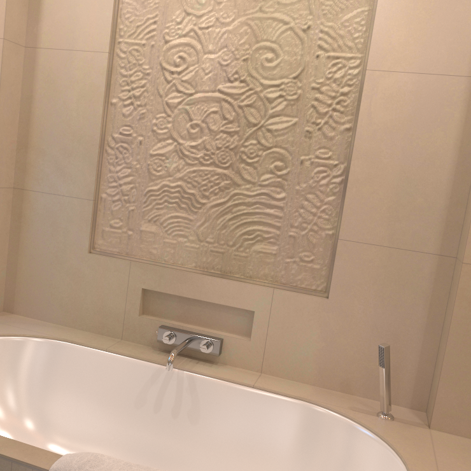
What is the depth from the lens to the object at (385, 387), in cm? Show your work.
Edges: (385, 344), (385, 419)
Real size across the view ≈ 26.6 cm
Size in pixels = 419 − 344 = 75 px
Focal length ≈ 560 px
Depth = focal length × real size ÷ size in pixels = 560 × 26.6 ÷ 75 = 198.6 cm
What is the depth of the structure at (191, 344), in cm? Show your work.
Edges: (157, 340), (222, 340)
Real size across the view ≈ 26.8 cm
Size in pixels = 222 − 157 = 65 px
Depth = focal length × real size ÷ size in pixels = 560 × 26.8 ÷ 65 = 230.9 cm
